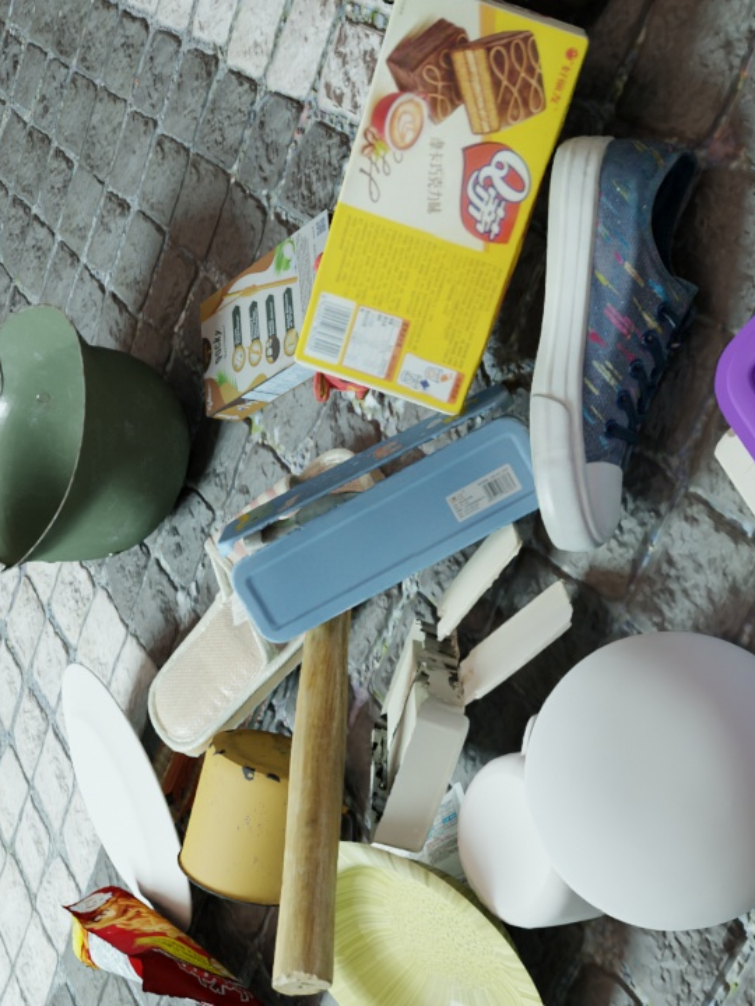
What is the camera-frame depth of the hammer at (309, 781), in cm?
77.8
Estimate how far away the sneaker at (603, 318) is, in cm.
70.7
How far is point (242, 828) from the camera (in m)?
0.86
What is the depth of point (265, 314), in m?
0.99
